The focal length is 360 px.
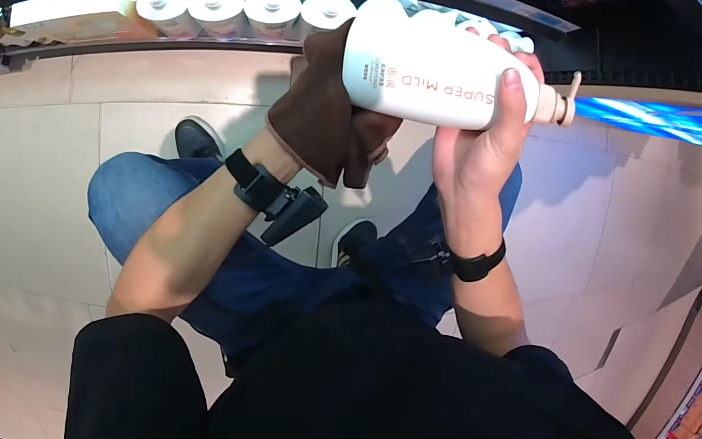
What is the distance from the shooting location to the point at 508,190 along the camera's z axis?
2.049ft

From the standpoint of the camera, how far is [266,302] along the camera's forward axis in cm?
49.4

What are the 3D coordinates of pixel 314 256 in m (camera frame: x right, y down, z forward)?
(-0.096, 0.098, 0.954)

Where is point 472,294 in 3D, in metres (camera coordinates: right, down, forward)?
(0.147, 0.091, 0.407)

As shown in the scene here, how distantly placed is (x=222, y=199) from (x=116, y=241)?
0.15m

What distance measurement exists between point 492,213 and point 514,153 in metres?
0.07

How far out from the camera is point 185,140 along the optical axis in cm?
74.2

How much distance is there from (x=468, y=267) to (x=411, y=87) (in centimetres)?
20.2

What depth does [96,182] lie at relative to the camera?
32.5cm

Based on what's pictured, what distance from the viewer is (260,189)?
0.32 metres

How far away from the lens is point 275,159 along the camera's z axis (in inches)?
12.28

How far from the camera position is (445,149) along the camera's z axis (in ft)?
1.06

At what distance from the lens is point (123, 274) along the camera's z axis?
310mm

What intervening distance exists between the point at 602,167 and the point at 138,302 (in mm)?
1463

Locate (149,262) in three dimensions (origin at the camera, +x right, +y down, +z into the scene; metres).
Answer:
(-0.189, 0.044, 0.300)

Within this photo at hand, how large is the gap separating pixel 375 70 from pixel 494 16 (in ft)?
1.24

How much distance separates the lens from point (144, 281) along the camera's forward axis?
0.30 metres

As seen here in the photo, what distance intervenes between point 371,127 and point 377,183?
612mm
